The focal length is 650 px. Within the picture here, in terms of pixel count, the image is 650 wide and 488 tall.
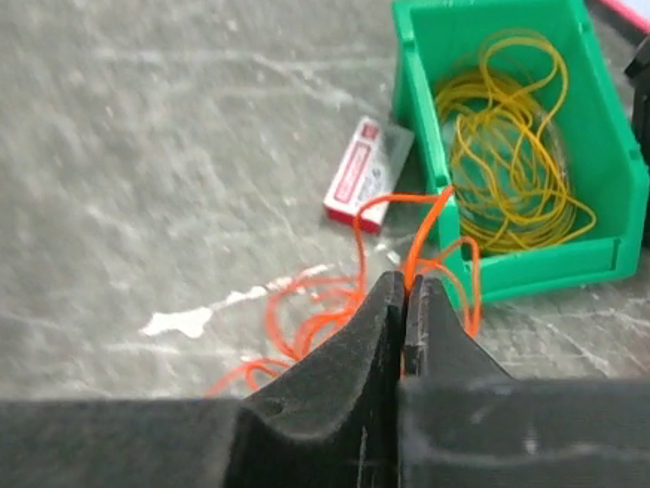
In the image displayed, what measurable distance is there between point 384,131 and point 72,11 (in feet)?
0.777

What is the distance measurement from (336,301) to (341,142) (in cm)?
10.9

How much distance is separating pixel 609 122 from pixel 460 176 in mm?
101

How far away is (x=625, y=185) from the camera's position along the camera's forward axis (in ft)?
1.126

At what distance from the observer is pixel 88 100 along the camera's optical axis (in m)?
0.448

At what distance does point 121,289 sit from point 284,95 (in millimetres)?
162

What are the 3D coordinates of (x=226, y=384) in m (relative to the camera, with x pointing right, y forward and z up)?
(-0.053, 0.382, -0.079)

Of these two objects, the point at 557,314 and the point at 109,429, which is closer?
the point at 109,429

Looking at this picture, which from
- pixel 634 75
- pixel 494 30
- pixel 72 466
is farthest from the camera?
pixel 634 75

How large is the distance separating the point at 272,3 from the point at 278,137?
112 millimetres

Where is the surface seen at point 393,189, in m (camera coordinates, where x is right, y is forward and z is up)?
(0.044, 0.402, 0.034)

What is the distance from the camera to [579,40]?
1.212ft

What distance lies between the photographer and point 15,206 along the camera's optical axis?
0.423 meters

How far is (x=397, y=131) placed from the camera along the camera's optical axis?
416 millimetres

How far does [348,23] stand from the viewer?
1.534ft

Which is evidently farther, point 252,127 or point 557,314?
point 252,127

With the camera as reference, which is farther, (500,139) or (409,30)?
(500,139)

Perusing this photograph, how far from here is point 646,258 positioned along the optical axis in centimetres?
39.9

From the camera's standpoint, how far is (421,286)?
128mm

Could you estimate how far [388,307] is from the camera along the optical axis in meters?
0.116

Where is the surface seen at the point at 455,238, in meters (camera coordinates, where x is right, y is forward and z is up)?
(0.070, 0.338, 0.003)

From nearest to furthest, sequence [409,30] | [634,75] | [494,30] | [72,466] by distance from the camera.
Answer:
[72,466], [409,30], [494,30], [634,75]

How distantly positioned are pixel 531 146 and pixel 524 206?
0.143 feet
